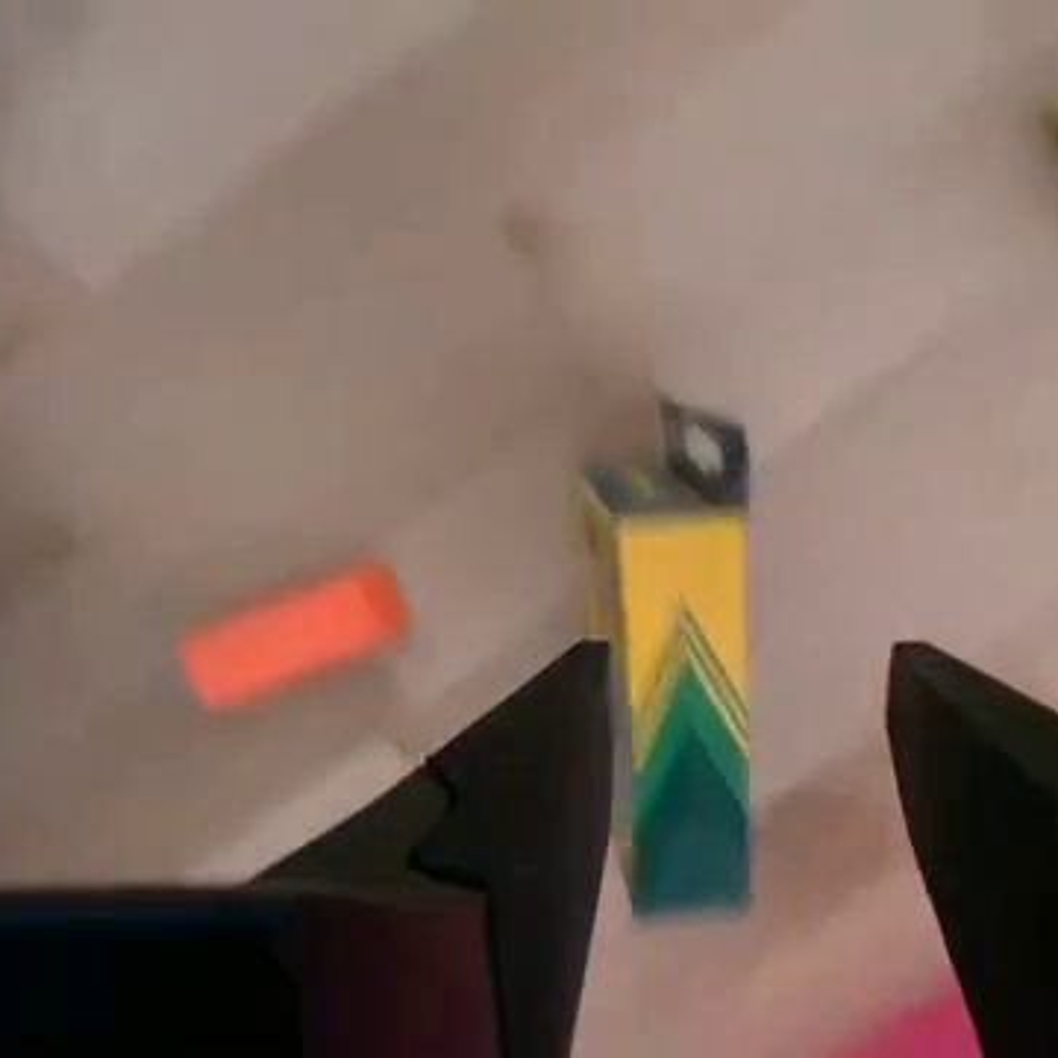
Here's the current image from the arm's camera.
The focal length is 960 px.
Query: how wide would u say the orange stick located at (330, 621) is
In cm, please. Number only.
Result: 2.3
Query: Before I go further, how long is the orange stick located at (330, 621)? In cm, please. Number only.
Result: 6.1
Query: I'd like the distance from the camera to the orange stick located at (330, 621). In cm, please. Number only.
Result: 26.2
